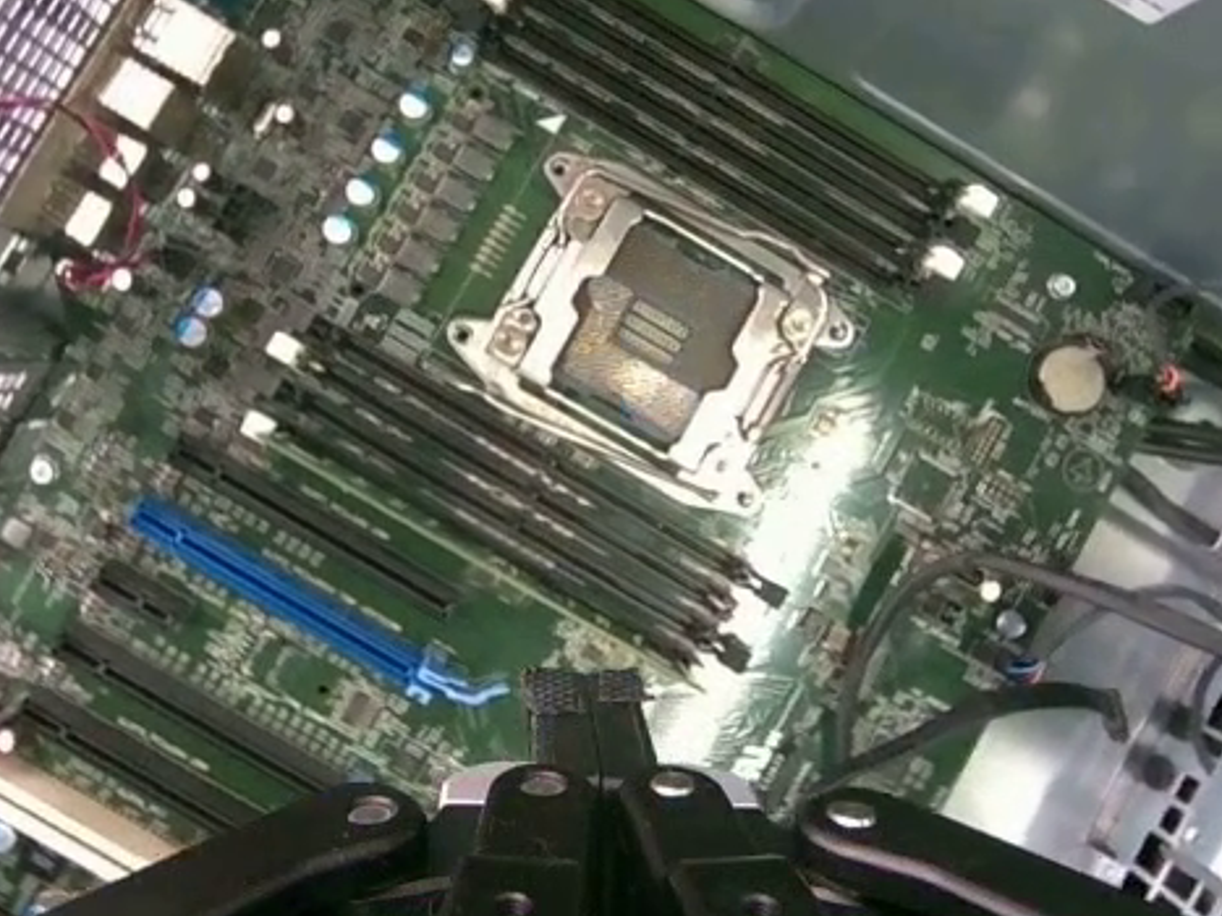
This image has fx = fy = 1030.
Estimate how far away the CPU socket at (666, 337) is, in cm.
29.9
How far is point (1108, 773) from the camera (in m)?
0.321
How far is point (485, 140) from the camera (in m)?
0.295
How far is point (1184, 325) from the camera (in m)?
0.307
